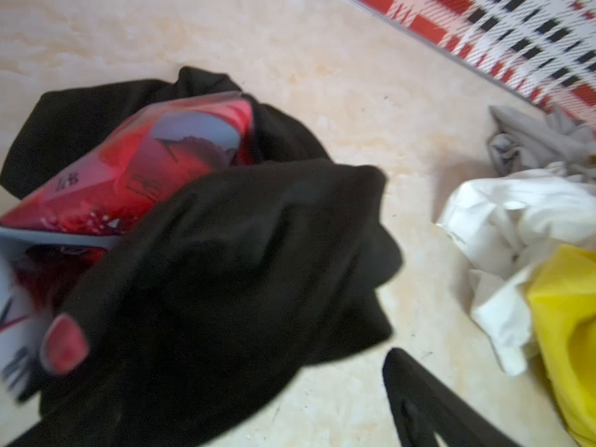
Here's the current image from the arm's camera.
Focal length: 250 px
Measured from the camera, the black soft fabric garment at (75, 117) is 178 mm away.
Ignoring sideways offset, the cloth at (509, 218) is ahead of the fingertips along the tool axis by 200 mm.
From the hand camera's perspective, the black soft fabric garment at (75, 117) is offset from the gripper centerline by 70 mm up.
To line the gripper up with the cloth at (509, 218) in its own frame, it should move 294 mm right and 42 mm down.
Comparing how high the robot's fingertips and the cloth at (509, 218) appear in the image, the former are lower.
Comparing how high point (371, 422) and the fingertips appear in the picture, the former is lower.
